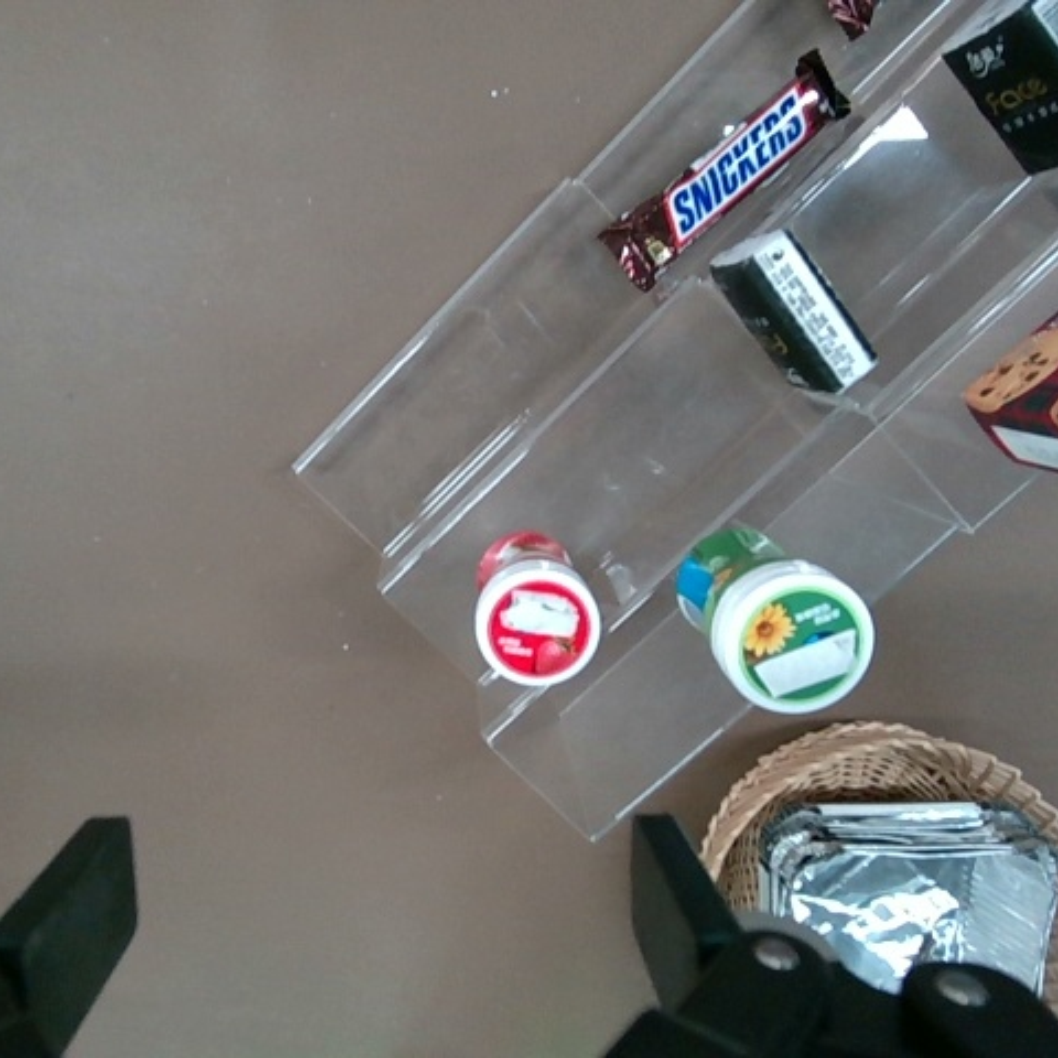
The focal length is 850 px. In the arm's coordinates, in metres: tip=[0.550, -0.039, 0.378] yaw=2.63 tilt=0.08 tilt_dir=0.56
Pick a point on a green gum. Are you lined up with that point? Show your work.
Green gum: at (787, 631)
Where the gripper would land: (444, 518)
Offset right in the picture ~ 0.129 m
Offset up in the picture ~ -0.015 m
Picture right, in the arm's axes = (cos(yaw), sin(yaw)) = (cos(2.63), sin(2.63)) = (-0.872, 0.490)
Picture up, in the arm's axes = (-sin(yaw), cos(yaw)) = (-0.490, -0.872)
Move = offset right * picture right + offset up * picture up = 0.129 * (-0.872, 0.490) + (-0.015) * (-0.490, -0.872) = (-0.105, 0.076) m
Target = tip + move = (0.550, -0.039) + (-0.105, 0.076) = (0.445, 0.037) m
Distance to move = sqrt((-0.105)**2 + 0.076**2) = 0.130 m
Lined up (within 0.02 m)? 0.130 >= 0.02, so no
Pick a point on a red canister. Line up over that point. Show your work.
Red canister: at (538, 616)
Where the gripper would land: (444, 518)
Offset right in the picture ~ 0.044 m
Offset up in the picture ~ -0.027 m
Picture right, in the arm's axes = (cos(yaw), sin(yaw)) = (cos(2.63), sin(2.63)) = (-0.872, 0.490)
Picture up, in the arm's axes = (-sin(yaw), cos(yaw)) = (-0.490, -0.872)
Move = offset right * picture right + offset up * picture up = 0.044 * (-0.872, 0.490) + (-0.027) * (-0.490, -0.872) = (-0.025, 0.045) m
Target = tip + move = (0.550, -0.039) + (-0.025, 0.045) = (0.525, 0.006) m
Distance to move = sqrt((-0.025)**2 + 0.045**2) = 0.051 m
Already lined up (within 0.02 m)? 0.051 >= 0.02, so no
